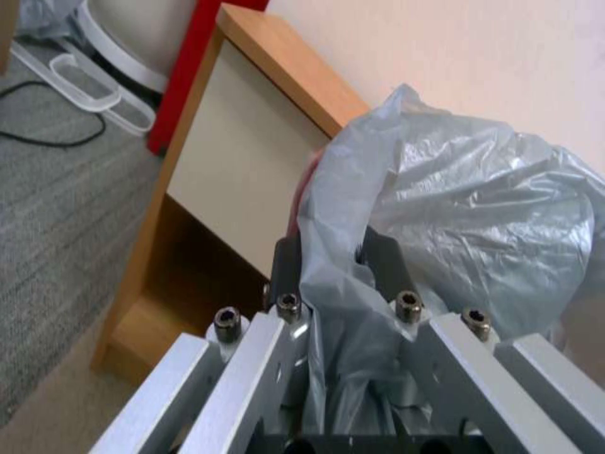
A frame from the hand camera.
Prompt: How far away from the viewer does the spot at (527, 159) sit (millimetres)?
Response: Roughly 135 mm.

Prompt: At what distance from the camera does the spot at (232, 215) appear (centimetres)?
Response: Roughly 34.3 cm.

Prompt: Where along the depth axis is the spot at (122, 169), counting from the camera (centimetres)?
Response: Roughly 74.1 cm.

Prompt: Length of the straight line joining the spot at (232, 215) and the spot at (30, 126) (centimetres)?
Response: Roughly 59.2 cm.

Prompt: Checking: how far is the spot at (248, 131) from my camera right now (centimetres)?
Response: Roughly 30.8 cm.

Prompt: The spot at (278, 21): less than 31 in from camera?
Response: Yes.

